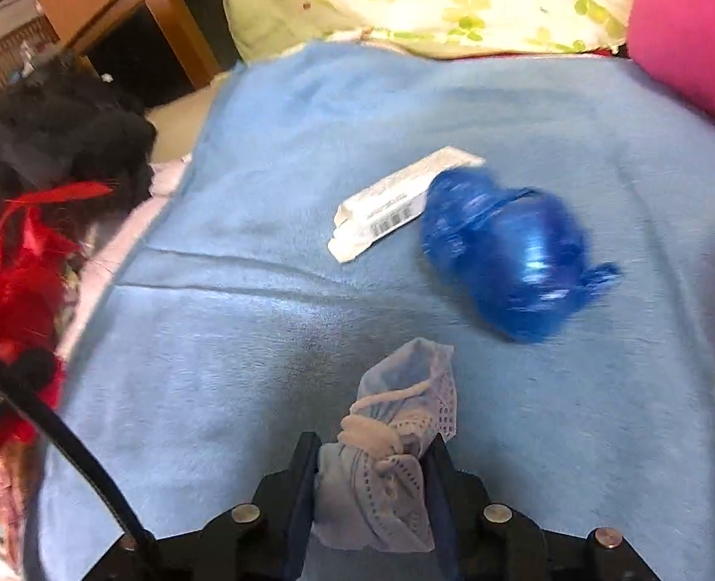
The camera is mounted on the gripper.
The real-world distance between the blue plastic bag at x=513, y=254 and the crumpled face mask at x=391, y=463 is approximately 9 cm.
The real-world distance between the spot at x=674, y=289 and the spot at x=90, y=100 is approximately 95 cm.
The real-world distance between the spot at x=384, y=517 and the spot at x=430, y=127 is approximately 35 cm.
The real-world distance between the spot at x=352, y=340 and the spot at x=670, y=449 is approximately 18 cm.
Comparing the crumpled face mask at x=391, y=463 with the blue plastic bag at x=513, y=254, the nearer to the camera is the crumpled face mask.
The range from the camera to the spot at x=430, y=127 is 35 cm.
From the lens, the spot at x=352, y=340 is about 21 cm away.
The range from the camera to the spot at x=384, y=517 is 9 cm.
